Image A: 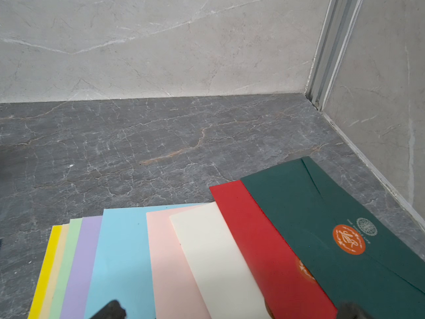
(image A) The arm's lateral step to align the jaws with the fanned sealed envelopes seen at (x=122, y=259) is 10.1 cm to the left.
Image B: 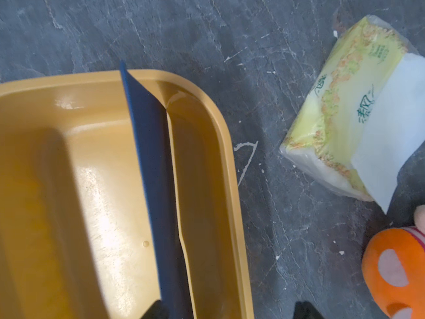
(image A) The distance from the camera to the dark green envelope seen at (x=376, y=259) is 21.4 cm.
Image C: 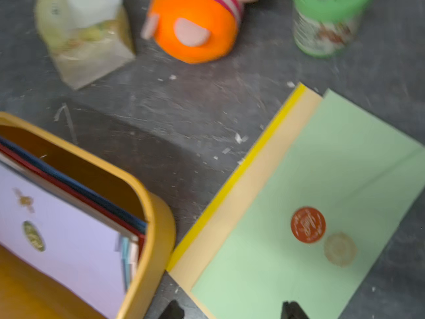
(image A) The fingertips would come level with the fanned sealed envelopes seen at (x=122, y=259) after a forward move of 8.3 cm.
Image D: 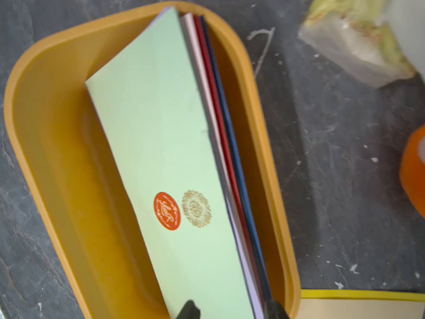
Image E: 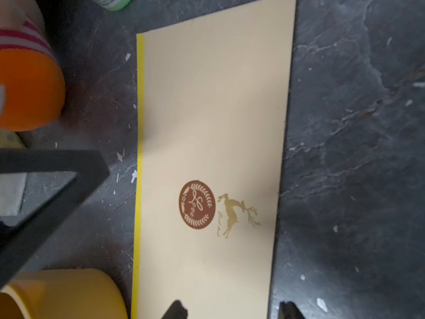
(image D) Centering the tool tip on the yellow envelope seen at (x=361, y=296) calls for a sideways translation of 14.0 cm to the right.
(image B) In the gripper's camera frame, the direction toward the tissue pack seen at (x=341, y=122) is up.
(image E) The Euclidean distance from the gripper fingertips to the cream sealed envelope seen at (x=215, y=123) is 9.8 cm.
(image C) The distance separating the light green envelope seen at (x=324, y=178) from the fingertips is 14.8 cm.
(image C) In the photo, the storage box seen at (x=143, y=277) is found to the left of the gripper.
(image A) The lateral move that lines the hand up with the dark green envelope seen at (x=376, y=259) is 13.3 cm to the right.
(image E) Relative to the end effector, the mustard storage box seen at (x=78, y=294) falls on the left.
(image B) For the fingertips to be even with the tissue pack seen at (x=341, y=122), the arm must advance 12.2 cm.
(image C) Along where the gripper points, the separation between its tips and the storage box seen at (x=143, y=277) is 5.2 cm.
